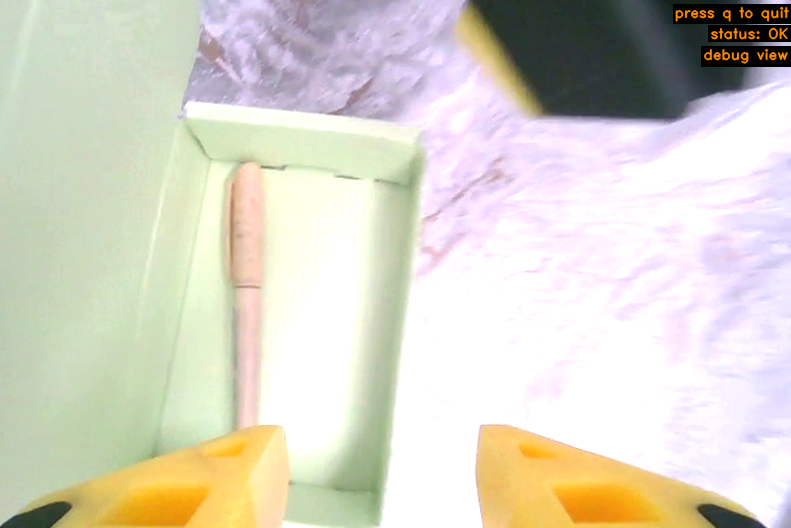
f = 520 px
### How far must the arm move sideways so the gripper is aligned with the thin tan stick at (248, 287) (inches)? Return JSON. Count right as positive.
{"right_in": -2.4}

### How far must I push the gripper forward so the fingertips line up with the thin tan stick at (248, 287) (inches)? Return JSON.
{"answer_in": 5.5}

